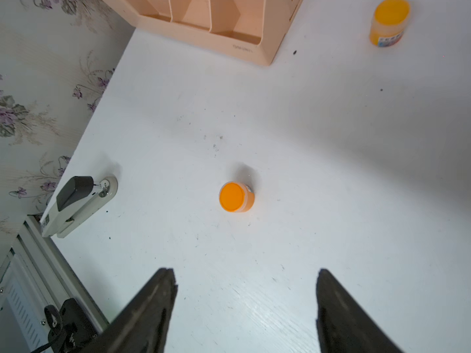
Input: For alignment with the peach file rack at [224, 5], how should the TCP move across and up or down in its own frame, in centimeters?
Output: 2.3 centimeters left, 12.4 centimeters up
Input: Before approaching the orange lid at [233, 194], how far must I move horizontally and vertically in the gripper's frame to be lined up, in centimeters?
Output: 0.8 centimeters left, 6.1 centimeters down
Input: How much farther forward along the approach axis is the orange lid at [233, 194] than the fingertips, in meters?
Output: 0.144 meters
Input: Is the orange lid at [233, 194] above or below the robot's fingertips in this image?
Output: above
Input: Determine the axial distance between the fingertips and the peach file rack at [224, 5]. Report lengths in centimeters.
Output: 29.2 centimeters
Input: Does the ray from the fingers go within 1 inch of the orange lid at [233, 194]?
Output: nope
